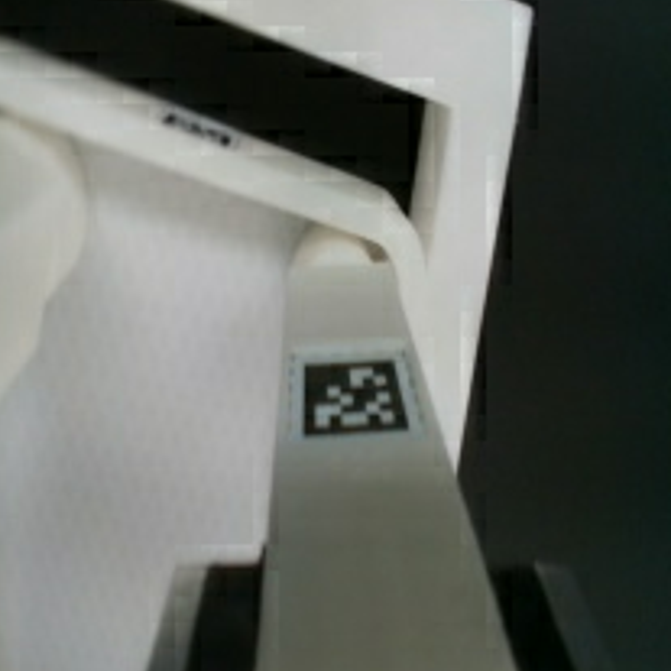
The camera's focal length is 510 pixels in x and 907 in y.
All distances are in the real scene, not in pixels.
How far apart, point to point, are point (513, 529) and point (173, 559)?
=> About 137 millimetres apart.
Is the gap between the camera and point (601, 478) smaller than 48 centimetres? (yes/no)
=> Yes
